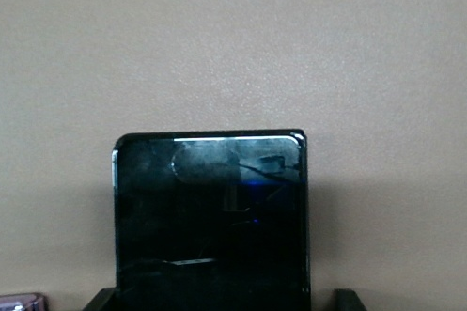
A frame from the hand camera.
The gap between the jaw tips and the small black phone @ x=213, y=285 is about 4.6 cm.
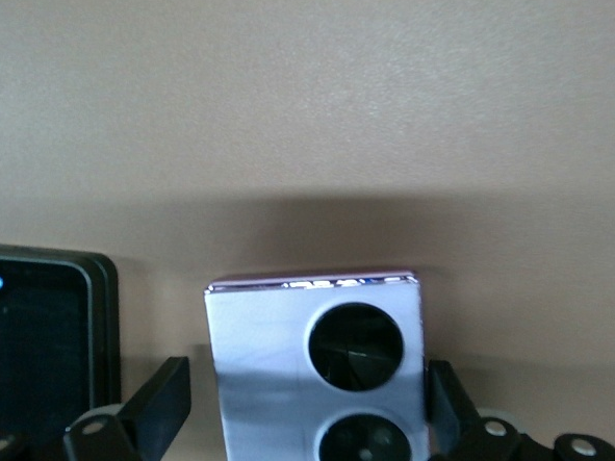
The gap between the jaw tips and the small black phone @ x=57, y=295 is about 9.9 cm.
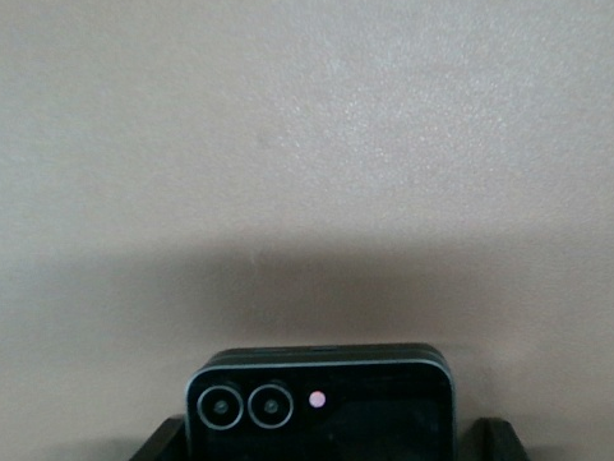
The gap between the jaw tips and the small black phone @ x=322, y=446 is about 3.5 cm.
